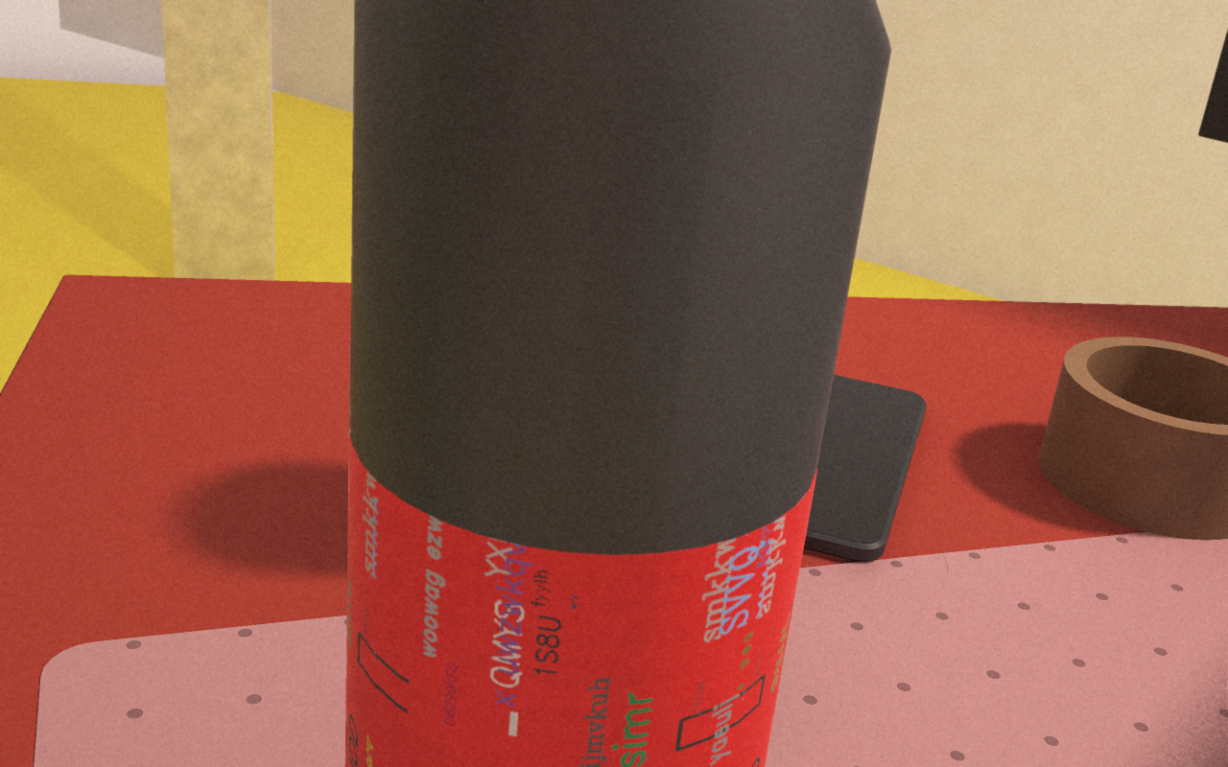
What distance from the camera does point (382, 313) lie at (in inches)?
8.79

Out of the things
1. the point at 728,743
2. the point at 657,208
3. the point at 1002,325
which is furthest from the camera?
the point at 1002,325

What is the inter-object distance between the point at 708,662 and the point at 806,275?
0.233 feet

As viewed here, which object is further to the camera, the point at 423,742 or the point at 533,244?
the point at 423,742

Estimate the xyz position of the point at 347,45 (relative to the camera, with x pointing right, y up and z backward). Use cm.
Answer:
(-84.4, 107.2, -438.6)

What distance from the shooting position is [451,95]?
0.650ft

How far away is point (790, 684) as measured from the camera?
1.476ft

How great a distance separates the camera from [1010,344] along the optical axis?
2.400 ft

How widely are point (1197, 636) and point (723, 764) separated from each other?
306mm

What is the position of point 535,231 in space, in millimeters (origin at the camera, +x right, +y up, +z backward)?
(-11, 22, -200)

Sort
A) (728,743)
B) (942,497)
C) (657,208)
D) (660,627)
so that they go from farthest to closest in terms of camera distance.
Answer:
(942,497)
(728,743)
(660,627)
(657,208)

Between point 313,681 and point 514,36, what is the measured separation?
0.287 m

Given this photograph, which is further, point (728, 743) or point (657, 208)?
point (728, 743)

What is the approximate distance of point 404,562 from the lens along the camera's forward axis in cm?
23.6

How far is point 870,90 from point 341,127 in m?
4.246

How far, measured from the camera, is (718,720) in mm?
249

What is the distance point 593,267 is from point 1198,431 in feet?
1.350

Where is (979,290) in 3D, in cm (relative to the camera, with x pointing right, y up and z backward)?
(92.0, 23.3, -348.6)

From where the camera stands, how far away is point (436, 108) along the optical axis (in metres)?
0.201

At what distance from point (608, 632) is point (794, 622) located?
0.864 feet

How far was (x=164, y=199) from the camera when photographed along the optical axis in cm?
355.7

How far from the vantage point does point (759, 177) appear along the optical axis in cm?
20.1
